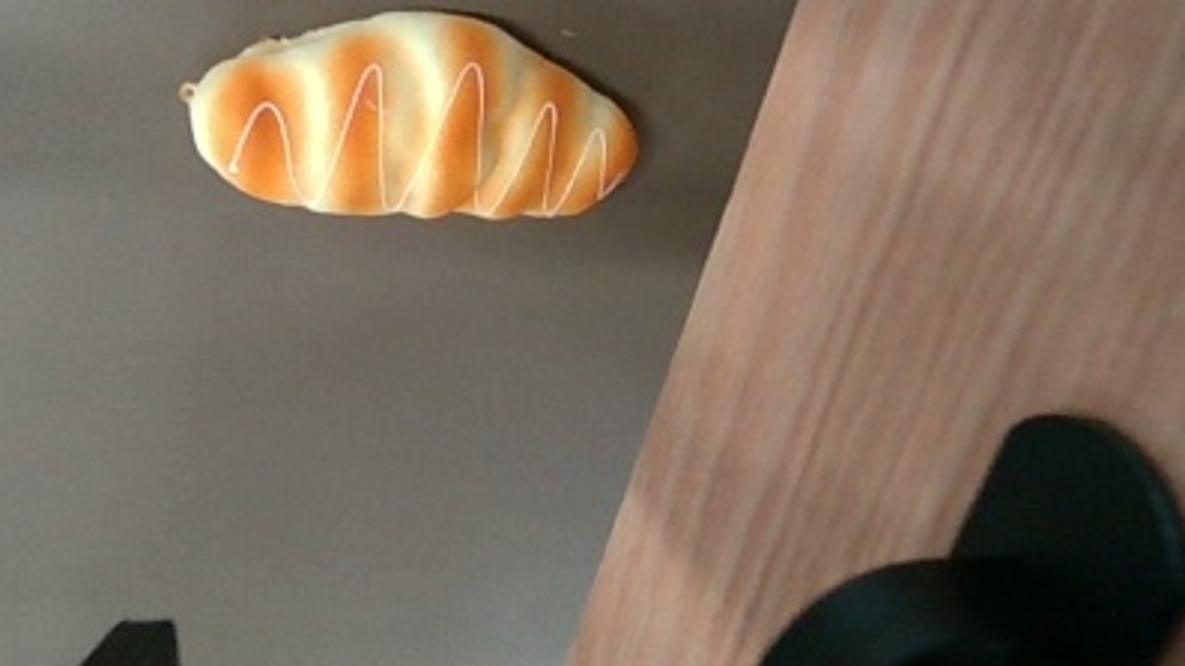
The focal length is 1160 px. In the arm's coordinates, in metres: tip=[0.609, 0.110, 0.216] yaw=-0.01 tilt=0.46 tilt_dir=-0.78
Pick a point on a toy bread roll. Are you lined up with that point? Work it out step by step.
Toy bread roll: pixel (413, 117)
Going straight down, the gripper lands at: (323, 102)
Gap right in the image ≈ 0.024 m
Gap up in the image ≈ -0.007 m
Image right, in the arm's axes = (cos(yaw), sin(yaw)) = (cos(-0.01), sin(-0.01)) = (1.000, -0.010)
Image up, in the arm's axes = (-sin(yaw), cos(yaw)) = (0.010, 1.000)
Move = gap right * image right + gap up * image up = 0.024 * (1.000, -0.010) + (-0.007) * (0.010, 1.000) = (0.024, -0.007) m
Goal = tip + move = (0.609, 0.110) + (0.024, -0.007) = (0.633, 0.103) m
Length of the move = sqrt(0.024^2 + (-0.007)^2) = 0.025 m
Lined up (within 0.02 m)? 0.025 >= 0.02, so no
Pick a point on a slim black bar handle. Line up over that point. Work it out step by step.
Slim black bar handle: pixel (1070, 536)
Going straight down, the gripper lands at: (323, 102)
Gap right in the image ≈ 0.056 m
Gap up in the image ≈ 0.026 m (as if seen from straight overhead; perspective puts the point's pixel below the landing spot)
Image right, in the arm's axes = (cos(yaw), sin(yaw)) = (cos(-0.01), sin(-0.01)) = (1.000, -0.010)
Image up, in the arm's axes = (-sin(yaw), cos(yaw)) = (0.010, 1.000)
Move = gap right * image right + gap up * image up = 0.056 * (1.000, -0.010) + 0.026 * (0.010, 1.000) = (0.056, 0.025) m
Goal = tip + move = (0.609, 0.110) + (0.056, 0.025) = (0.665, 0.135) m
Length of the move = sqrt(0.056^2 + 0.025^2) = 0.061 m
Lined up before the move (within 0.02 m)? 0.061 >= 0.02, so no
